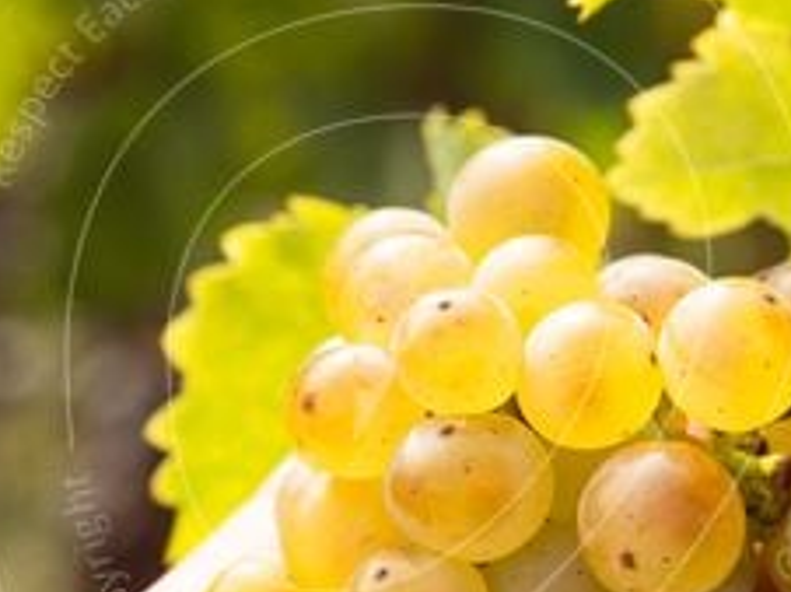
<question>Depth estimate for the spot at pixel <666, 572>, please. A rough figure will do. Use a full sentence.</question>
<answer>The depth at the spot at pixel <666, 572> is 43 centimetres.</answer>
<question>What's the range from the camera to the spot at pixel <600, 460>? A rough figure will do. Use a full sentence.</question>
<answer>Relative to the camera, the spot at pixel <600, 460> sits at a depth of 44 centimetres.</answer>
<question>i need the depth for the green vine leaf located at <239, 362>
A rough figure will do. Use a full sentence.</question>
<answer>The distance between the lens and the green vine leaf located at <239, 362> is 50 centimetres.</answer>
